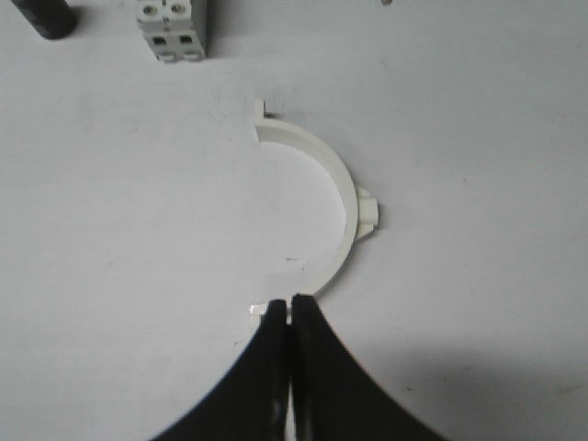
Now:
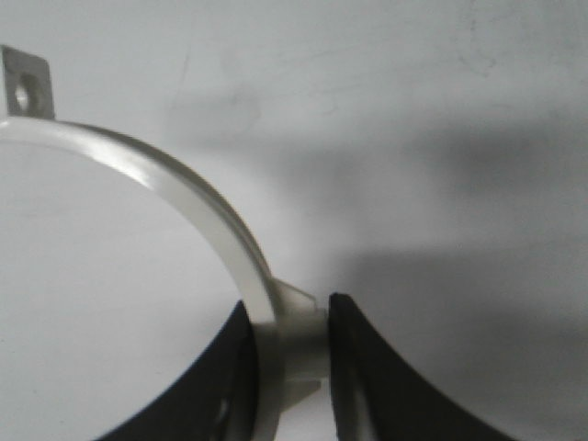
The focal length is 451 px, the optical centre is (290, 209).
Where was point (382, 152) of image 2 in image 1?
[164, 148]
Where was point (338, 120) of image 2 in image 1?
[142, 128]
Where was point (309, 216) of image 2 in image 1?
[111, 180]
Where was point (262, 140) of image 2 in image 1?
[93, 134]
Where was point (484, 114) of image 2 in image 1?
[225, 134]
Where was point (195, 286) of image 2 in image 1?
[25, 216]
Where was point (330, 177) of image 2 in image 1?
[129, 159]
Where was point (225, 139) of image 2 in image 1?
[71, 131]
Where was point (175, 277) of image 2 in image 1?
[14, 209]
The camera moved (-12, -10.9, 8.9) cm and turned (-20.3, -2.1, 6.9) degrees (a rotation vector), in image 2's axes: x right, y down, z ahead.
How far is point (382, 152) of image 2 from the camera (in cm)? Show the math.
In image 1: (164, 148)
Lens distortion: small
With the camera's turn undone = (164, 148) rotated by (20.3, 2.1, -6.9) degrees = (151, -11)
Parallax in x = 151 - 382 = -231 px
Pixels from centre = 151 - 290 = -139 px
Depth = (focal length * move right - pixels from centre * move ahead) / parallax = (451 * (-12) - (-139) * 8.9) / (-231) = (-5412 - (-1237.1)) / (-231) = -4174.9 / (-231) = 18.1 cm
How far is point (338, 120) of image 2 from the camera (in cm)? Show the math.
In image 1: (142, 128)
Lens distortion: small
With the camera's turn undone = (142, 128) rotated by (20.3, 2.1, -6.9) degrees = (122, -33)
Parallax in x = 122 - 338 = -216 px
Pixels from centre = 122 - 290 = -168 px
Depth = (focal length * move right - pixels from centre * move ahead) / parallax = (451 * (-12) - (-168) * 8.9) / (-216) = (-5412 - (-1495.2)) / (-216) = -3916.8 / (-216) = 18.1 cm
